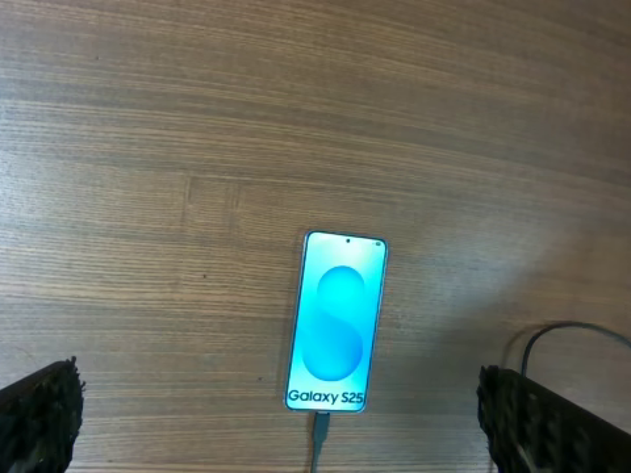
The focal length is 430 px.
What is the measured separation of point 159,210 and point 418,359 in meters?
0.25

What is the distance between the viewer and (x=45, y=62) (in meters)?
0.28

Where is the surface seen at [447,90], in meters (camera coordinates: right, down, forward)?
(0.114, -0.127, 0.376)

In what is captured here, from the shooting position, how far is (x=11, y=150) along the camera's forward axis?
0.28 metres

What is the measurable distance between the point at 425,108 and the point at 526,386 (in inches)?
12.63

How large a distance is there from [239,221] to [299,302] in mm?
80

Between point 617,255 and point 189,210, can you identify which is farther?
point 617,255

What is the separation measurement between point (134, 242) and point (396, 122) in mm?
232

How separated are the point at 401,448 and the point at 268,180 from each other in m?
0.26

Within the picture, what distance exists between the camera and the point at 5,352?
0.935 feet

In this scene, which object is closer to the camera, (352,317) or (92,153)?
(92,153)

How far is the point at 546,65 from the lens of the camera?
1.326 ft

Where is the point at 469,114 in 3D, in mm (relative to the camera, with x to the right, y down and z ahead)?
(135, -107, 383)

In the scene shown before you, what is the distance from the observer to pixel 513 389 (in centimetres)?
9.0

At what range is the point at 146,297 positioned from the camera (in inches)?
12.26

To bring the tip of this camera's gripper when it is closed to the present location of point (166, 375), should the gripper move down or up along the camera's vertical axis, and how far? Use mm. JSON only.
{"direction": "down", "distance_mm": 72}

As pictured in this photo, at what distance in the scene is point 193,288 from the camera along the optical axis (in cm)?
32.1

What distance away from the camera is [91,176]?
0.30 metres

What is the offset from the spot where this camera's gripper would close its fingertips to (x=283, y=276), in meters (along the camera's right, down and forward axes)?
(-0.019, -0.002, 0.246)

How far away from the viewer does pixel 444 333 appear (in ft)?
1.27

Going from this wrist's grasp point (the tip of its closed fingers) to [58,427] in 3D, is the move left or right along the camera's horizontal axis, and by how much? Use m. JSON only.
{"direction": "left", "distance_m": 0.046}

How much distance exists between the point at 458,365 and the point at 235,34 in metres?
0.34

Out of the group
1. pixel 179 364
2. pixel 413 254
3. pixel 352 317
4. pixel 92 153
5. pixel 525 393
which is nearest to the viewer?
pixel 525 393

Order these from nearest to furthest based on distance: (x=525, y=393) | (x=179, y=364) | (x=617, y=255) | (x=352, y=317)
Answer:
1. (x=525, y=393)
2. (x=179, y=364)
3. (x=352, y=317)
4. (x=617, y=255)

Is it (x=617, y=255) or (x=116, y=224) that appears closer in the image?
(x=116, y=224)

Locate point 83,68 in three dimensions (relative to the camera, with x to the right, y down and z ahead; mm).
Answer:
(-166, -120, 292)

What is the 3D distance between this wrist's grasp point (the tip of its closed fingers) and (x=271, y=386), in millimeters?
264
